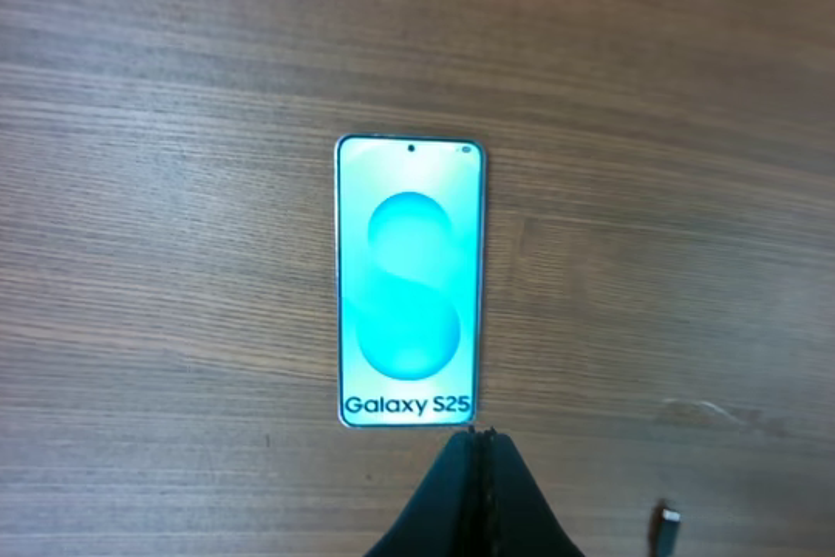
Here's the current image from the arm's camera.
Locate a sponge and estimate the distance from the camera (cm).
Sponge not visible
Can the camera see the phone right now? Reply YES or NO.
YES
